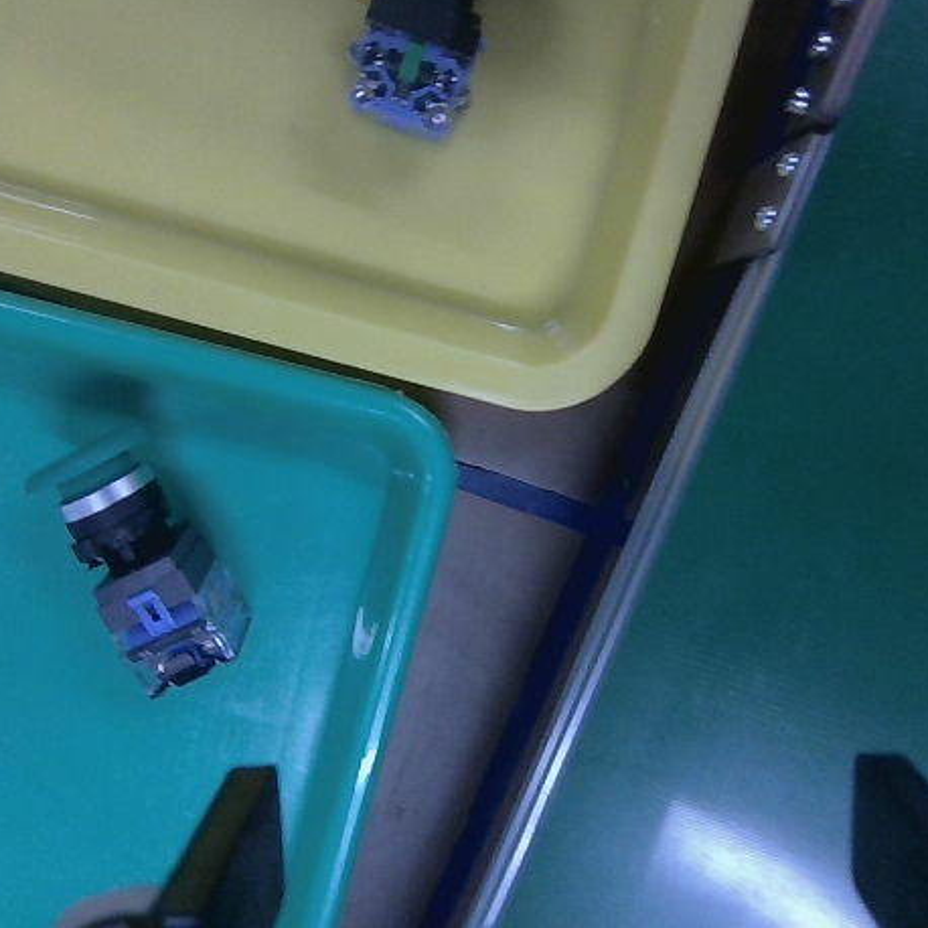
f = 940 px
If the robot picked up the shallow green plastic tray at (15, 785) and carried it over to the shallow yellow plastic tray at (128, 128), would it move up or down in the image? up
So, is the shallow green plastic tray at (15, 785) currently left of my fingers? yes
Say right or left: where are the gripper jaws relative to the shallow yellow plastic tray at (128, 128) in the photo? right
